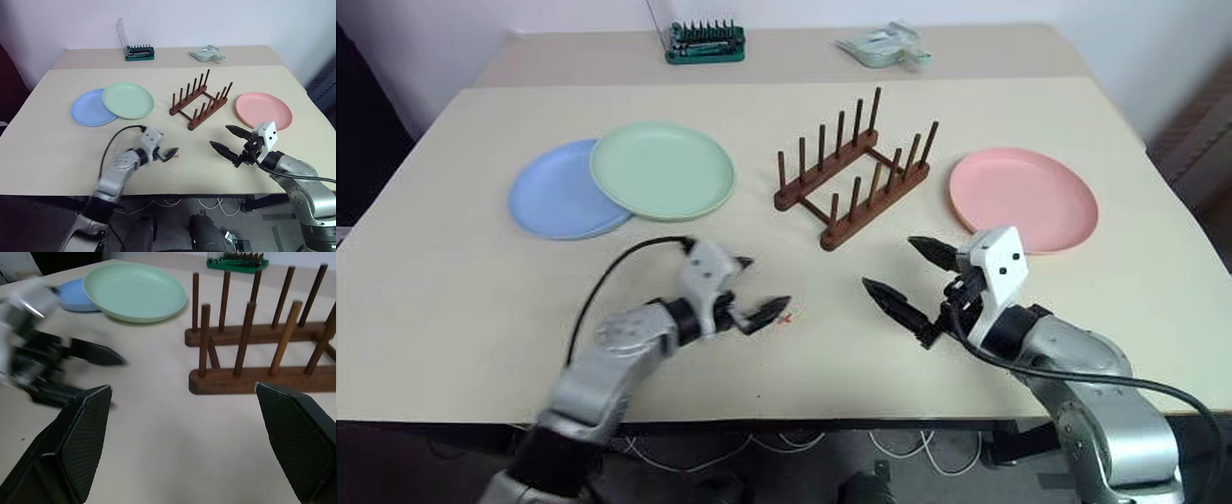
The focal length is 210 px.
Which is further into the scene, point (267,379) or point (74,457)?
point (267,379)

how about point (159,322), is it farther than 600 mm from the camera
No.

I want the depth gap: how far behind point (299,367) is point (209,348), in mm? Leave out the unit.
57

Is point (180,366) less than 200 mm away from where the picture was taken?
No.

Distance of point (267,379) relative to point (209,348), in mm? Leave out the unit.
91

